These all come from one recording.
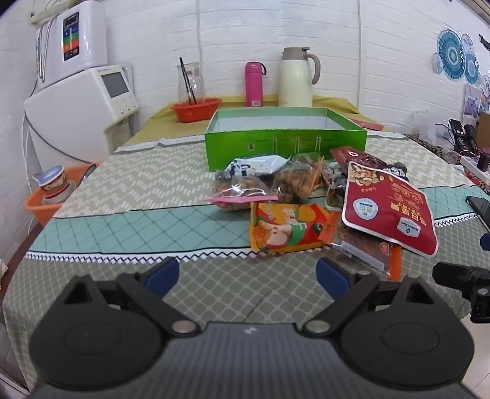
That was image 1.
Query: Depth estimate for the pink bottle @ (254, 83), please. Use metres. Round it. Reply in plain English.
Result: 0.74m, roughly.
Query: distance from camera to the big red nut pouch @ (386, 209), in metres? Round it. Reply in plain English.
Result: The big red nut pouch @ (386, 209) sits about 0.21m away.
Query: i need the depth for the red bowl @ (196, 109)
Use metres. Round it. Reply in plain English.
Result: That's 0.68m.
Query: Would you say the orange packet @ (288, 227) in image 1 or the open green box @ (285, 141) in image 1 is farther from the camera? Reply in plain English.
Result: I think the open green box.
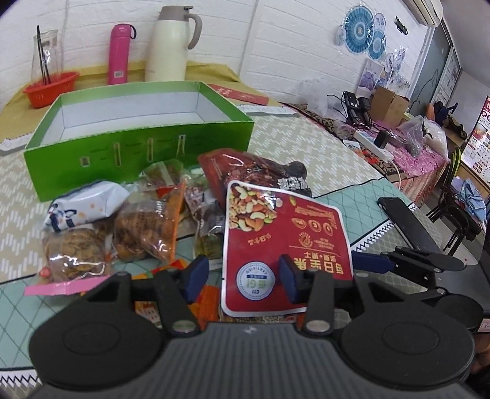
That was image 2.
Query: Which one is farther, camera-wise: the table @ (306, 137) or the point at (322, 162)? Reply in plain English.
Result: The table @ (306, 137), by depth.
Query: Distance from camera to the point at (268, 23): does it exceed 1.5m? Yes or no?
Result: No.
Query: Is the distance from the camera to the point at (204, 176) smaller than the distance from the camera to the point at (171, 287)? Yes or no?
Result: No.
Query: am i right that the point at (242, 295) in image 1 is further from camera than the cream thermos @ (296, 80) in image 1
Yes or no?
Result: No.
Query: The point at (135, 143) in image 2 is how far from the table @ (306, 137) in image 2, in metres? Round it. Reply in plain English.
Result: Approximately 0.34m.
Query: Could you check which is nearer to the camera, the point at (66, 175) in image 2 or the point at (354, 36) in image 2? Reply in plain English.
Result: The point at (66, 175) in image 2 is the nearer one.
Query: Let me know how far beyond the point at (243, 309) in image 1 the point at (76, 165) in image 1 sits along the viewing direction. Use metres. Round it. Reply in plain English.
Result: About 0.49m further away.
